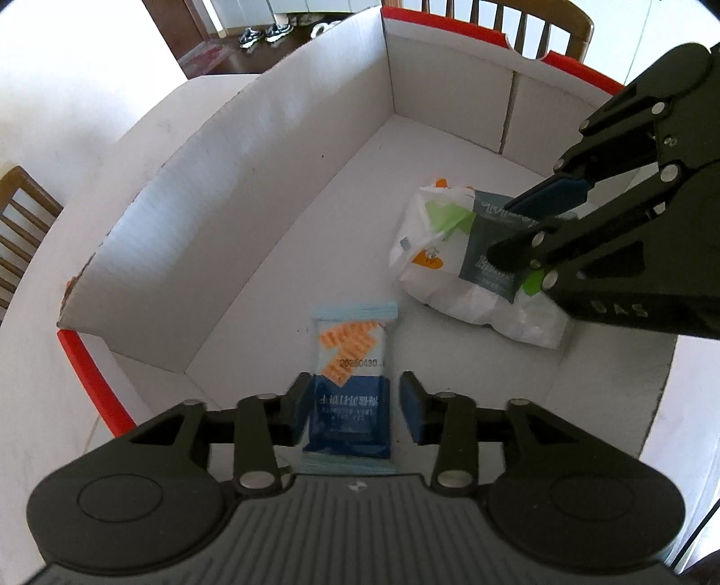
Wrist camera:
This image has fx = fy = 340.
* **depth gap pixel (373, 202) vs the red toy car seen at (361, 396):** Not in view.
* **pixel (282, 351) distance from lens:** 0.205 metres.
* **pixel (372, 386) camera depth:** 0.174 metres.
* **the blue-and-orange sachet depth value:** 0.181 metres.
